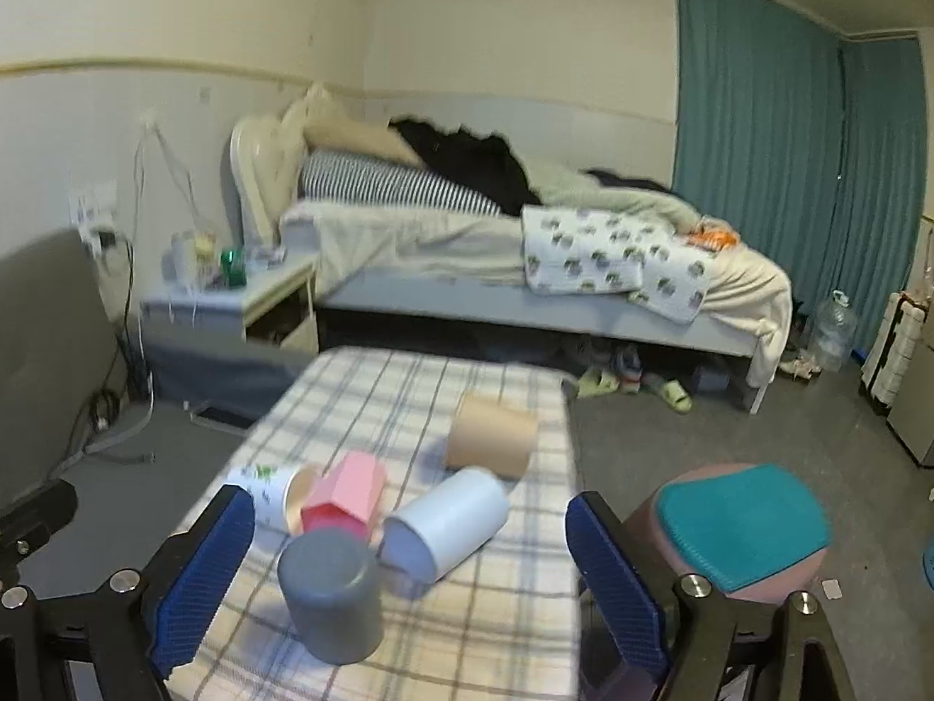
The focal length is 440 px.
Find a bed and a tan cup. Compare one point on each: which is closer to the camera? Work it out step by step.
Bed: pixel (519, 265), depth ~ 139.5 cm
Tan cup: pixel (492, 439), depth ~ 44.2 cm
Depths: 44.2 < 139.5
Closer: tan cup
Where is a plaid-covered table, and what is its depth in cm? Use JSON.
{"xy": [483, 662], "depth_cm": 28.7}
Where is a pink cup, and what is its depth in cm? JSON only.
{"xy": [341, 495], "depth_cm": 37.0}
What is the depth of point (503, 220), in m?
1.407
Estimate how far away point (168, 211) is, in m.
1.155
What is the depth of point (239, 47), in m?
1.245
